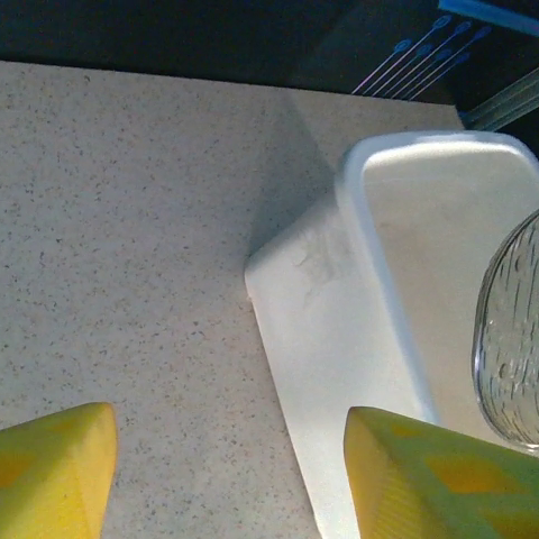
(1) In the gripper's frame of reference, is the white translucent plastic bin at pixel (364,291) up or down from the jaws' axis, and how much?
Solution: Down: 6.3 cm.
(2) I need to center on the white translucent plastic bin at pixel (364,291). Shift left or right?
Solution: Right.
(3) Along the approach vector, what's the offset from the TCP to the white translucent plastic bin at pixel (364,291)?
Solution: 16.9 cm.
